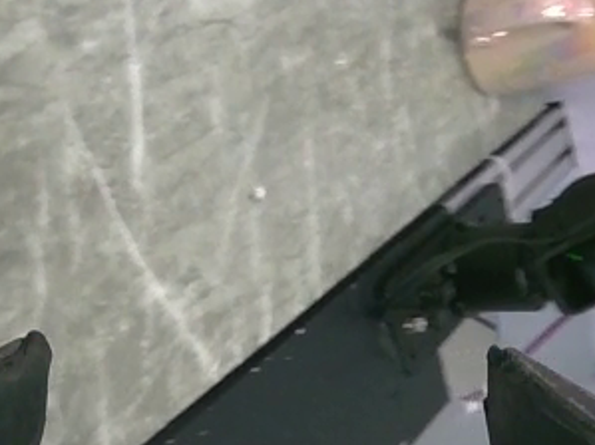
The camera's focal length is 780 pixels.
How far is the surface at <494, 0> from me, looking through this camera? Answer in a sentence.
Looking through the camera, the surface at <494, 0> is about 58 cm away.
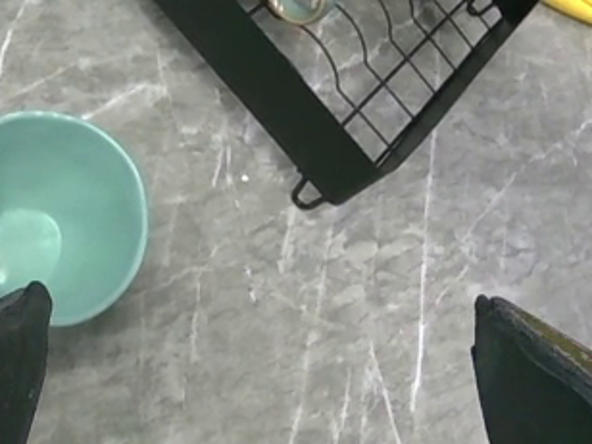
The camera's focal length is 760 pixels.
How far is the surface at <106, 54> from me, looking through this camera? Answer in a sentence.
Looking through the camera, the surface at <106, 54> is about 43 cm away.
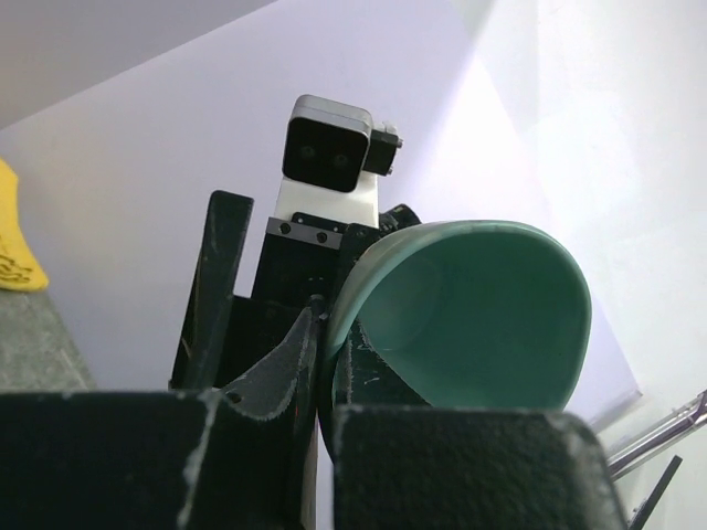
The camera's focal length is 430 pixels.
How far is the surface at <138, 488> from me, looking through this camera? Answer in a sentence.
Looking through the camera, the surface at <138, 488> is about 3 cm away.
